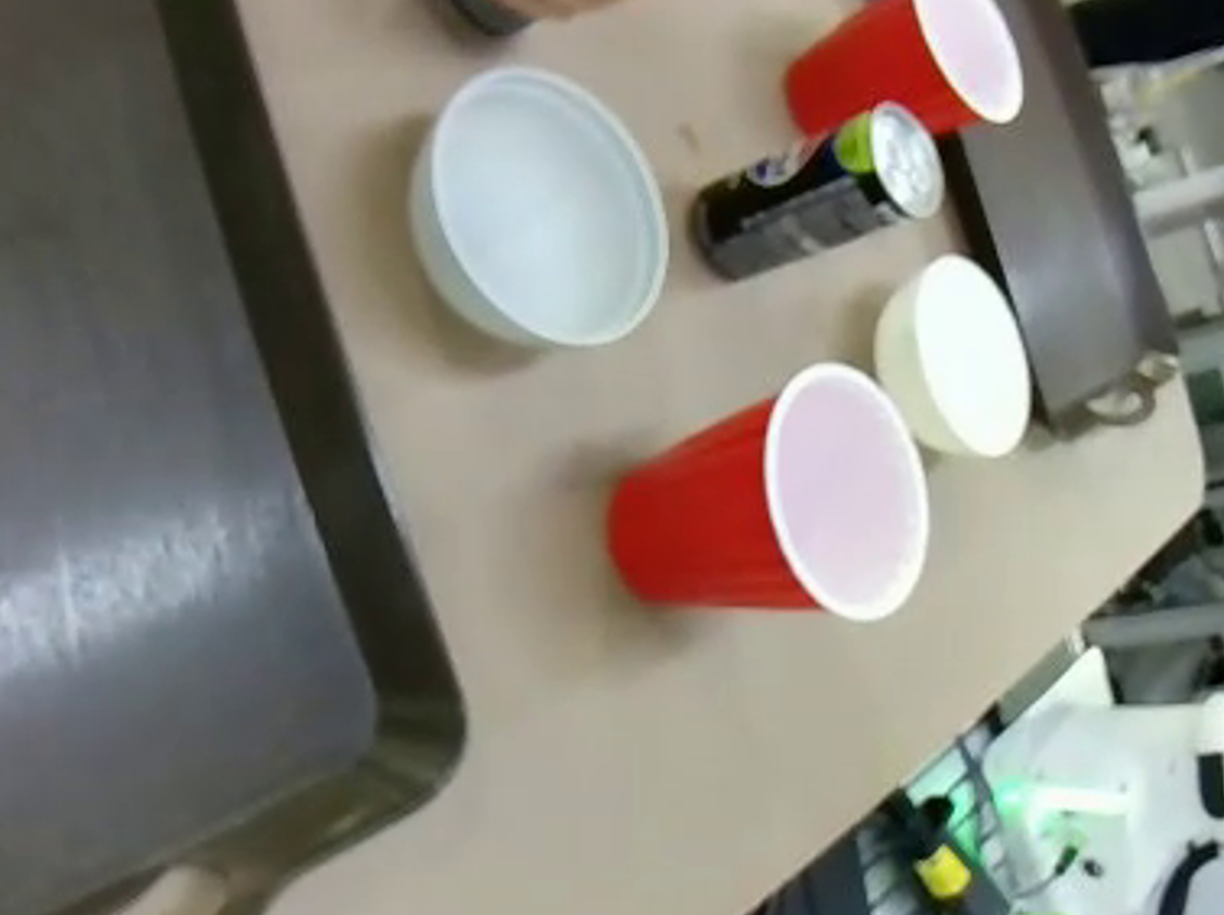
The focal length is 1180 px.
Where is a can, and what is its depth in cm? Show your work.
Position in the image: (816, 196)
Opposite edges: (798, 147), (833, 245)
Apparent span = √((833 - 798)² + (245 - 147)²) = 104 px
Physical span ≈ 4.7 cm
Depth = focal length · physical span / apparent span = 1180 · 4.7 / 104 = 53.3 cm
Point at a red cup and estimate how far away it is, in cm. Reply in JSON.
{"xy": [933, 47], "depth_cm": 55.2}
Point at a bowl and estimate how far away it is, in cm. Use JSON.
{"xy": [537, 202], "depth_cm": 47.7}
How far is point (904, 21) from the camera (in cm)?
55.8
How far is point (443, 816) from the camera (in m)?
0.421
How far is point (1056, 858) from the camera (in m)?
0.923
